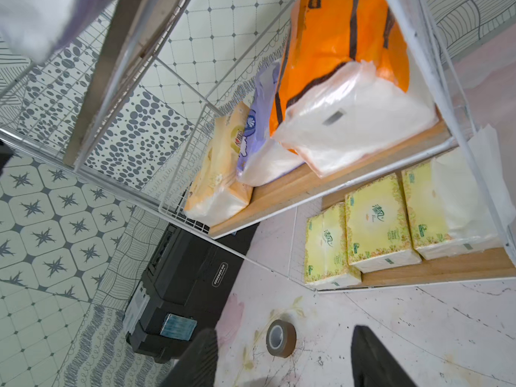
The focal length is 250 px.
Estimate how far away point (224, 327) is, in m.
0.64
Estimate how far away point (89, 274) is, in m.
0.71
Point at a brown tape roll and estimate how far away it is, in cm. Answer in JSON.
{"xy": [281, 337], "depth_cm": 46.5}
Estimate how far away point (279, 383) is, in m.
0.45
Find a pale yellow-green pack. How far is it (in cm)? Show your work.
Location: (376, 218)
Edges: (346, 234), (407, 218)
Size in pixels = sqrt((407 - 346)^2 + (234 - 218)^2) = 63 px
True size: about 9.2 cm
Distance = focal length * true size / size in pixels = 250 * 9.2 / 63 = 36.5 cm
